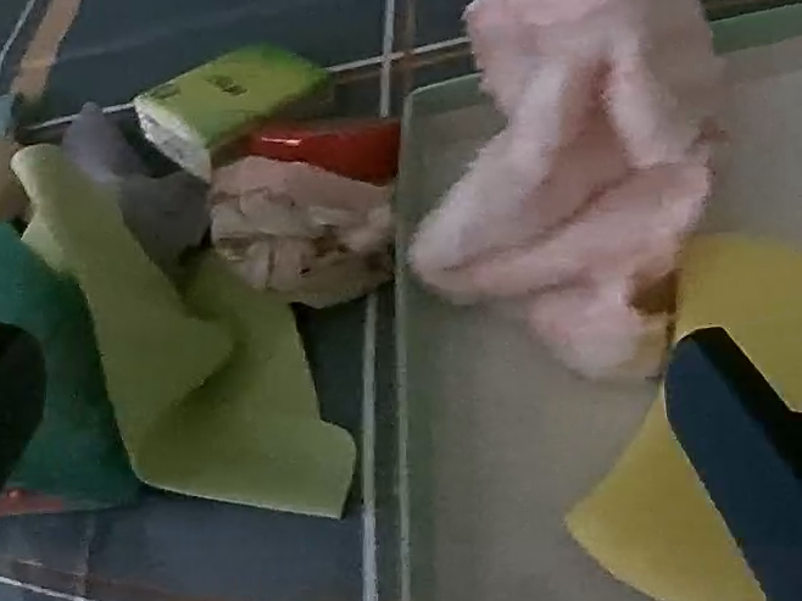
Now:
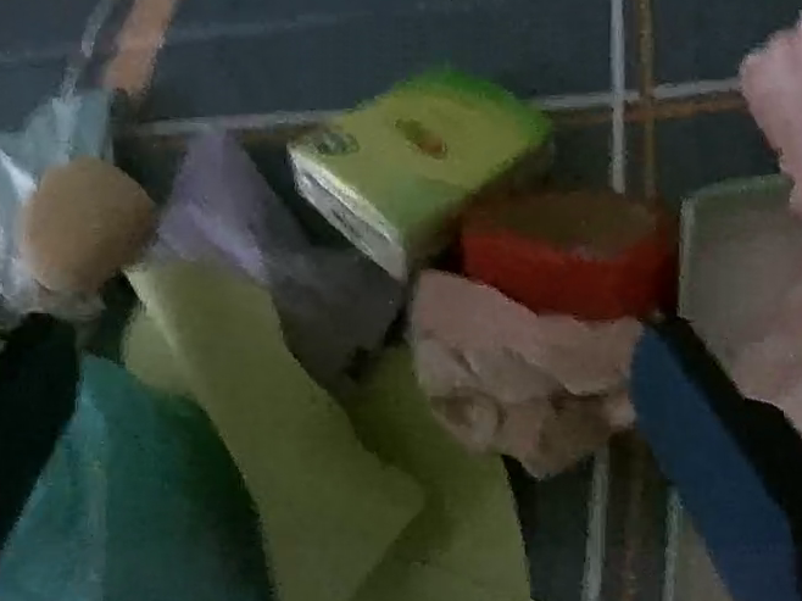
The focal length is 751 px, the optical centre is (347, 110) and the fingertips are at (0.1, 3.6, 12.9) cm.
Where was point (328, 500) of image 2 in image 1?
[154, 330]
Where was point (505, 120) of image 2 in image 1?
[293, 71]
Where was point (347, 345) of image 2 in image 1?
[180, 243]
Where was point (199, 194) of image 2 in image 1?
[73, 148]
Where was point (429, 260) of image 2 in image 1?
[225, 158]
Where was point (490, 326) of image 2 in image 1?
[255, 181]
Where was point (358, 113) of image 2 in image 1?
[185, 75]
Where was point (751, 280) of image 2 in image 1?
[460, 154]
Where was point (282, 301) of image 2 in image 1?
[126, 203]
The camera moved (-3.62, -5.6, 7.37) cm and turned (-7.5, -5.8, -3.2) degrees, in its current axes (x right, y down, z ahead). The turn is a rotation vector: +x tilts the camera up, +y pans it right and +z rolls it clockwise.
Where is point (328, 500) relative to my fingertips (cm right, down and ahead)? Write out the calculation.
Same point in image 1: (154, 330)
Lens distortion: too large to triangulate
Depth ≈ 15.6 cm
Right of the camera ≈ -0.5 cm
Down from the camera ≈ 8.9 cm
Offset = (right, down, depth) − fingertips = (-0.5, 8.9, 15.6) − (0.1, 3.6, 12.9) = (-0.6, 5.3, 2.7) cm
Is that point where the fingertips would close? no
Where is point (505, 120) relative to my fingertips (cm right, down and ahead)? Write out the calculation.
Same point in image 1: (293, 71)
Lens distortion: small
With the camera's turn undone = (293, 71) rotated by (7.5, 5.8, 3.2) degrees = (374, -30)
Shift in y = -30 − 120 = -150 px
Pixels from centre = -30 − 110 = -140 px
Depth = (focal length × move down − pixels from centre × move ahead) / shift = (751 × (-5.6) − (-140) × 7.37) / (-150) = (-4205.6 − (-1031.8)) / (-150) = -3173.8 / (-150) = 21.2 cm
Right of the camera = (x − centre x) × depth / focal length = (505 − 347) × 21.2 / 751 = 4.5 cm
Down from the camera = (y − centre y) × depth / focal length = (120 − 110) × 21.2 / 751 = 0.3 cm
Offset = (right, down, depth) − fingertips = (4.5, 0.3, 21.2) − (0.1, 3.6, 12.9) = (4.4, -3.3, 8.3) cm
Is that point where the fingertips would close? no
